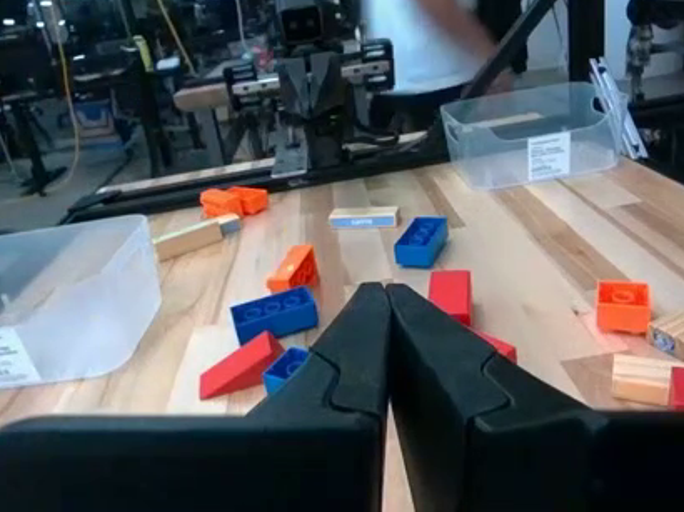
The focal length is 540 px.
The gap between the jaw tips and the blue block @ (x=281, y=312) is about 26.6 cm.
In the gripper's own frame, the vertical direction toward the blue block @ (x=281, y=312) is down.
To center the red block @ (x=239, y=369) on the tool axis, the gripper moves 6.8 cm to the left and 14.7 cm down.
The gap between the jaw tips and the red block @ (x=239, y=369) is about 24.7 cm.
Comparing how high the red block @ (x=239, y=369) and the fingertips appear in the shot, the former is lower.
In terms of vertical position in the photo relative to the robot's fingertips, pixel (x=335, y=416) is further down.
